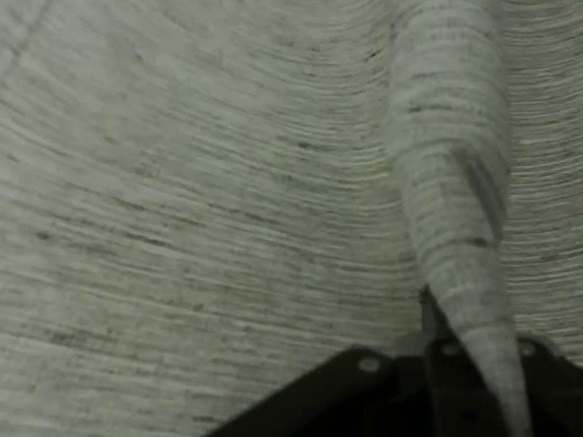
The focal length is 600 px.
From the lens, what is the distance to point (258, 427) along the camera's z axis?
0.100 meters

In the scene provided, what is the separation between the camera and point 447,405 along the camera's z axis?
0.097 metres

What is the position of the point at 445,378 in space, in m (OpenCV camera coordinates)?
(0.030, 0.031, 0.111)

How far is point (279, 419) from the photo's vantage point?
102 mm

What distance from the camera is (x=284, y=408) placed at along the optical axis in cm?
10.5

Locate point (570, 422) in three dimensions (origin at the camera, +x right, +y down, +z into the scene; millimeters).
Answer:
(45, 33, 91)

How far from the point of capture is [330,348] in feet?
0.646

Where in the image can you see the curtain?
(184, 179)

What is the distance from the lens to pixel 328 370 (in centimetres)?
11.8

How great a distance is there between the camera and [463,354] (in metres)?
0.122

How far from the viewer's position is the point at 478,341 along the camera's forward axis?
0.127 meters
